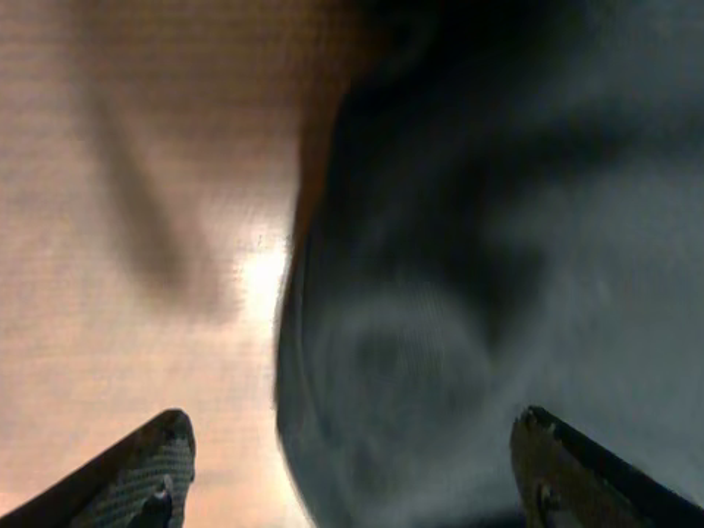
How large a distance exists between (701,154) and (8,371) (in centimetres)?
18.3

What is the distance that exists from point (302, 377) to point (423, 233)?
52mm

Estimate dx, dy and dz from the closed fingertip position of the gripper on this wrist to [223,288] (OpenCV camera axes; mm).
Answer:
(-31, -28, 24)

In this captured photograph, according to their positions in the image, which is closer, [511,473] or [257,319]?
[257,319]

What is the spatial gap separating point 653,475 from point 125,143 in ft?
0.631

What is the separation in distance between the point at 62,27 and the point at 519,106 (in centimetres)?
9.5

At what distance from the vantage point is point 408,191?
0.366 ft

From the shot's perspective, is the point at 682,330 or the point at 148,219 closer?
the point at 148,219

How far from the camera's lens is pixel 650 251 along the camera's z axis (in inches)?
4.90

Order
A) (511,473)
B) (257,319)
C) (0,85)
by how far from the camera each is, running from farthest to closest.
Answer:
1. (511,473)
2. (257,319)
3. (0,85)

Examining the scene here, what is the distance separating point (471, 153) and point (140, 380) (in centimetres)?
10.4

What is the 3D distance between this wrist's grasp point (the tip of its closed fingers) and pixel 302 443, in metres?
0.053

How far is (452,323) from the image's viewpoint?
5.04 inches

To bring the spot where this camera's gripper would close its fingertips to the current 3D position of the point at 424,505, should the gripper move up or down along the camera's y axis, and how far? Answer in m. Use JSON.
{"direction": "down", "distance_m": 0.047}

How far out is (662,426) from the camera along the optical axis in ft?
0.499

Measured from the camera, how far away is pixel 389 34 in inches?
3.84

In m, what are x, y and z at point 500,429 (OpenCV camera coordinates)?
(0.046, 0.051, 0.147)

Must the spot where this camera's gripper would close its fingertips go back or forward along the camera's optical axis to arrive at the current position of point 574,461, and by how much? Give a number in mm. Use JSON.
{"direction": "back", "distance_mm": 23}

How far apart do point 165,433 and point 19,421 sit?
7.5cm

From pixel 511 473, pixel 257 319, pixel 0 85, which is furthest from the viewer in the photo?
pixel 511 473

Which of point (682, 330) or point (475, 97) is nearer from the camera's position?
point (475, 97)

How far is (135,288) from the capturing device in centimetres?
11.7

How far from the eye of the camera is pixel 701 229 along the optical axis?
123 mm

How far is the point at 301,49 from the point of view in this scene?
0.097m

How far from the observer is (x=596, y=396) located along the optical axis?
14.4cm

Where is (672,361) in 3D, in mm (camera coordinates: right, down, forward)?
(96, 29, 141)

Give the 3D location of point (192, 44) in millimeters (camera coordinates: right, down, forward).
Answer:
(-32, -44, 95)
